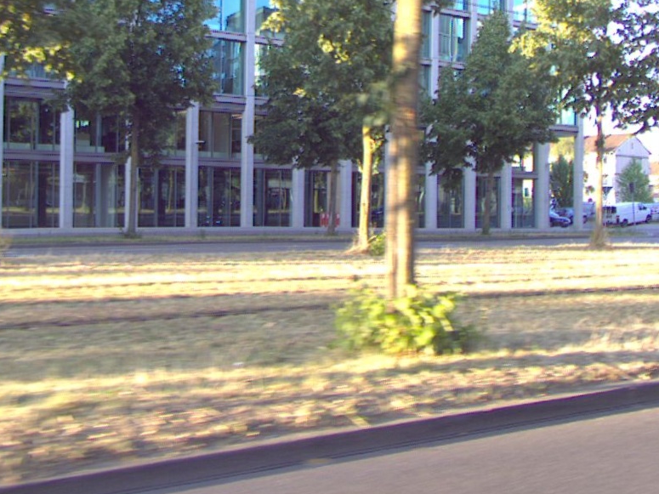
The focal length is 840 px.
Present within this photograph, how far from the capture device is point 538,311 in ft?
32.1

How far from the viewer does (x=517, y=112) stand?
4219cm

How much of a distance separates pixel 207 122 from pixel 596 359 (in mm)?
45094

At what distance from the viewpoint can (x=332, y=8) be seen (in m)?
21.2

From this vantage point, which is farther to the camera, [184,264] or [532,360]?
[184,264]

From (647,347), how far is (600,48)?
871 inches

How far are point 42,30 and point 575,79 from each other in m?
18.9

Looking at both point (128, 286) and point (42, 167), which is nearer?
point (128, 286)

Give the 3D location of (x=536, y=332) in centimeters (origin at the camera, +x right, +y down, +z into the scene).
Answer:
(182, 74, 828)

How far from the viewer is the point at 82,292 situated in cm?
1066

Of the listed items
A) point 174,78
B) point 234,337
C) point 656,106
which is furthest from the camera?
point 174,78

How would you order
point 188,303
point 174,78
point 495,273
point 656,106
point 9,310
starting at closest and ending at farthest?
point 9,310, point 188,303, point 495,273, point 656,106, point 174,78

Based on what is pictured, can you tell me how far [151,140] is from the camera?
3342 cm

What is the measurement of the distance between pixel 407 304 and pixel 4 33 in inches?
443

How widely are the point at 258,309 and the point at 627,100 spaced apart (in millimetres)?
23759

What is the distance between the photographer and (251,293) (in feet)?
36.5

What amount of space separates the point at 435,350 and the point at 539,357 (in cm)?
76

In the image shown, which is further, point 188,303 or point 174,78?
point 174,78

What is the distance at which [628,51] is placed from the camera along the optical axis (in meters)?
29.1

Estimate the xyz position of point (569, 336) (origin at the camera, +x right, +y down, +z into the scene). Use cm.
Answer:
(204, 74, 804)

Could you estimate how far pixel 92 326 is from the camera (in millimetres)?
8056

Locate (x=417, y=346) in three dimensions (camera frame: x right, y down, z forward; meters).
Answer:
(0.67, 0.76, 7.11)

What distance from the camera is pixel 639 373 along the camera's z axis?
7.09 meters
